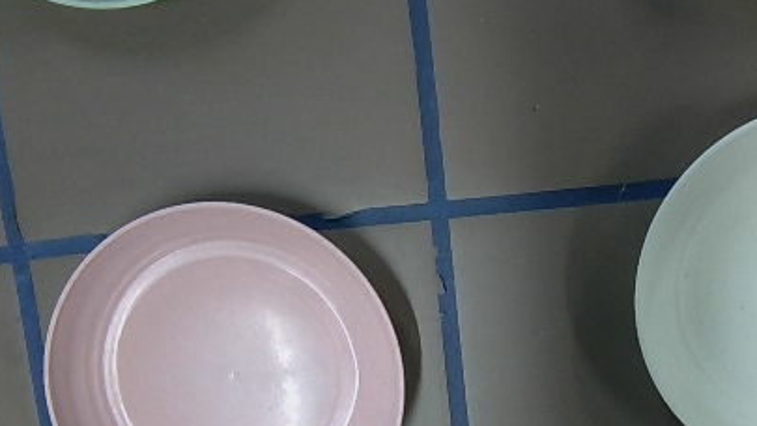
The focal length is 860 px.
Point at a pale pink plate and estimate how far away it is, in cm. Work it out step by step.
Position in the image: (227, 369)
Edges: (45, 379), (402, 379)
Apparent span = 402 − 45 = 357 px
Actual span ≈ 20.6 cm
Depth = focal length × actual span / apparent span = 860 × 20.6 / 357 = 49.6 cm
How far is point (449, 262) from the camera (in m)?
0.494
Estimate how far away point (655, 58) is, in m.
0.472
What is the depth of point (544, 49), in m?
0.473
